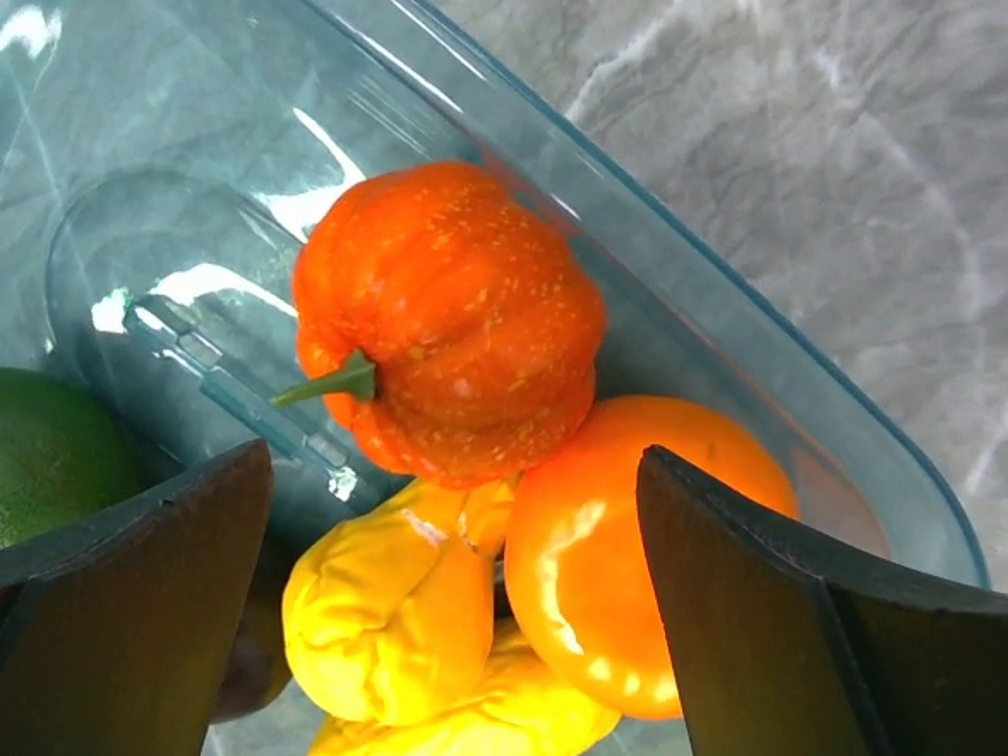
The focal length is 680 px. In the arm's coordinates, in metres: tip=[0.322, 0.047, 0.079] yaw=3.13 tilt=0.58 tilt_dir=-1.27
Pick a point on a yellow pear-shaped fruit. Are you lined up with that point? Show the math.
Yellow pear-shaped fruit: at (388, 599)
Spot straight below the gripper: (451, 455)
Error right in the picture ≈ -0.019 m
Error up in the picture ≈ -0.046 m
Picture right, in the arm's axes = (cos(yaw), sin(yaw)) = (cos(3.13), sin(3.13)) = (-1.000, 0.012)
Picture up, in the arm's axes = (-sin(yaw), cos(yaw)) = (-0.012, -1.000)
Move = error right * picture right + error up * picture up = -0.019 * (-1.000, 0.012) + (-0.046) * (-0.012, -1.000) = (0.020, 0.046) m
New position = tip + move = (0.322, 0.047) + (0.020, 0.046) = (0.342, 0.093) m
Distance to move = sqrt(0.020^2 + 0.046^2) = 0.050 m
Lined up (within 0.02 m)? 0.050 >= 0.02, so no
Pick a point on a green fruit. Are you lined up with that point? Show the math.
Green fruit: at (19, 456)
Spot straight below the gripper: (451, 455)
Error right in the picture ≈ -0.134 m
Error up in the picture ≈ -0.019 m
Picture right, in the arm's axes = (cos(yaw), sin(yaw)) = (cos(3.13), sin(3.13)) = (-1.000, 0.012)
Picture up, in the arm's axes = (-sin(yaw), cos(yaw)) = (-0.012, -1.000)
Move = error right * picture right + error up * picture up = -0.134 * (-1.000, 0.012) + (-0.019) * (-0.012, -1.000) = (0.134, 0.017) m
New position = tip + move = (0.322, 0.047) + (0.134, 0.017) = (0.456, 0.064) m
Distance to move = sqrt(0.134^2 + 0.017^2) = 0.135 m
Lined up (within 0.02 m)? 0.135 >= 0.02, so no
